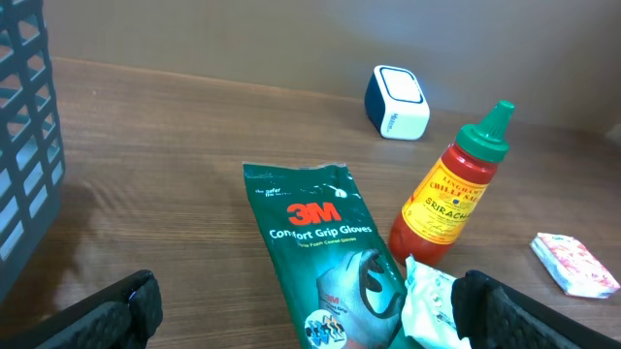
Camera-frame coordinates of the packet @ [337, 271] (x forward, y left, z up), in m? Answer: (0.282, -0.023, -0.087)
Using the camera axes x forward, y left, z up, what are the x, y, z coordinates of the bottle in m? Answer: (0.297, -0.119, -0.034)
